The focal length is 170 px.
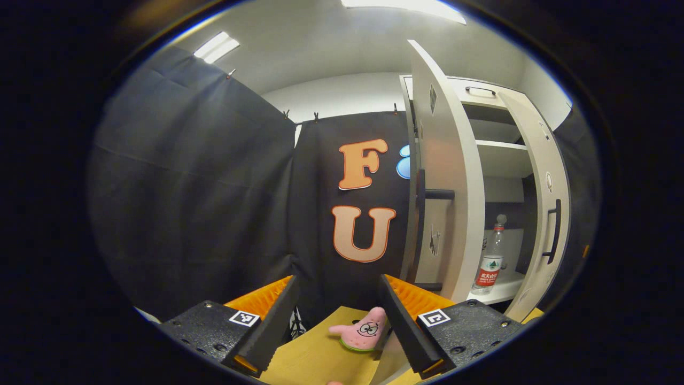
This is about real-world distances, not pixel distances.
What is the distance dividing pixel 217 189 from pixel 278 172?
1.310ft

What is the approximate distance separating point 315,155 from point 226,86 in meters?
0.699

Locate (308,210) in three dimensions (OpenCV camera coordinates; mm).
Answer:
(-187, 102, 958)

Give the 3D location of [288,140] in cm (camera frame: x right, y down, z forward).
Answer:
(-33.0, -38.3, 97.9)

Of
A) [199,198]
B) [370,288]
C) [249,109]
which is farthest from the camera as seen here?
[370,288]

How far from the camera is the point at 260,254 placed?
0.709 meters

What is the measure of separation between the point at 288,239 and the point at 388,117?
0.993 meters

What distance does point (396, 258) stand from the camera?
786mm

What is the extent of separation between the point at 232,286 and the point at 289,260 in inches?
16.01

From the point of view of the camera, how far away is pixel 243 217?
642 mm

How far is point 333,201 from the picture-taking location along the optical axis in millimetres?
940

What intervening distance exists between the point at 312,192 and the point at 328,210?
15.6 centimetres

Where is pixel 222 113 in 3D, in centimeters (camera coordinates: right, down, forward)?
(-48.5, -37.6, 49.1)

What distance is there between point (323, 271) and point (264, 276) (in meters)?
0.361

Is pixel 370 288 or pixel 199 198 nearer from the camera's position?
pixel 199 198

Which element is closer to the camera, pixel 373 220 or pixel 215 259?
pixel 215 259

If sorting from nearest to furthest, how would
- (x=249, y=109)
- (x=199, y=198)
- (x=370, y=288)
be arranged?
(x=199, y=198) → (x=249, y=109) → (x=370, y=288)

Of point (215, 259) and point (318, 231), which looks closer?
point (215, 259)

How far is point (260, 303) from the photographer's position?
85 millimetres

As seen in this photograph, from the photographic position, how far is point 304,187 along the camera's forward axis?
0.970m

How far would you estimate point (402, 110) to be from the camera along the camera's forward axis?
2.799 feet

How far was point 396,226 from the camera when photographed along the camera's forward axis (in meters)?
0.809

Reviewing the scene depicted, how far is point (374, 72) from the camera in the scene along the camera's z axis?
161.2cm
